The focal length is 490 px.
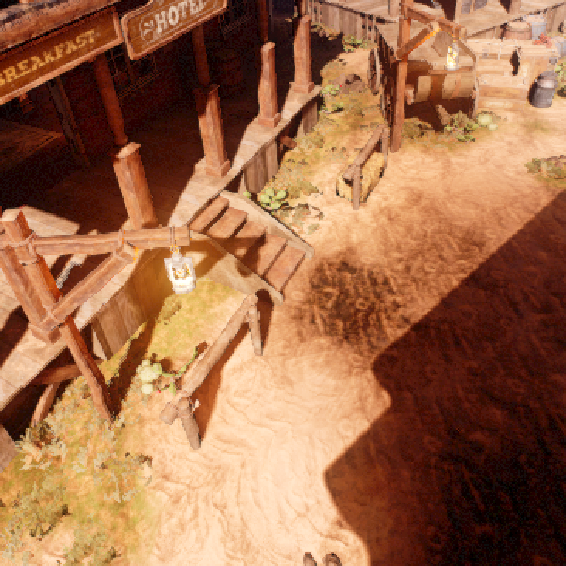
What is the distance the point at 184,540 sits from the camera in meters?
5.69

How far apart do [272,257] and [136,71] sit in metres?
7.83

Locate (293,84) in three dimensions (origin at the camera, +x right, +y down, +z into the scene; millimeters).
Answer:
(224, -4775, 11237)

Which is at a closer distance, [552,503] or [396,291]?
[552,503]

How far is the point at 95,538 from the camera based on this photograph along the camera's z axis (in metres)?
5.64

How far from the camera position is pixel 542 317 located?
750 cm

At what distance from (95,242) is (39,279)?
789 mm

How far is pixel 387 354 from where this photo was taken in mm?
7198

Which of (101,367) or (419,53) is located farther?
(419,53)

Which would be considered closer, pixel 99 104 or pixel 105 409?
pixel 105 409

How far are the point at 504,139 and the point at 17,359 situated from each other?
10194mm

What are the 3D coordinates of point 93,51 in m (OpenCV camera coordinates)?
(-2.00, -2.43, 4.72)

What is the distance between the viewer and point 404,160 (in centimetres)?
1047

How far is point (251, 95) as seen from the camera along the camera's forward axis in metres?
10.9

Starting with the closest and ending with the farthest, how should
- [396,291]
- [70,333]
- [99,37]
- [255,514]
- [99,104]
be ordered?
[99,37]
[70,333]
[255,514]
[396,291]
[99,104]

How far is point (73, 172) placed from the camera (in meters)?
9.07

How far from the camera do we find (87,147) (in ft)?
29.8

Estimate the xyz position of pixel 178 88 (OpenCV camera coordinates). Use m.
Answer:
(-2.48, -4.60, 10.90)

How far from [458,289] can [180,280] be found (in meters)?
4.77

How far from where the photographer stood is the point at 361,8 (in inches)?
582

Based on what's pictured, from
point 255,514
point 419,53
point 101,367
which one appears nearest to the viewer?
point 255,514

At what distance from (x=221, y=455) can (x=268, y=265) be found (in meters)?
2.95

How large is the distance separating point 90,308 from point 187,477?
2.44 meters
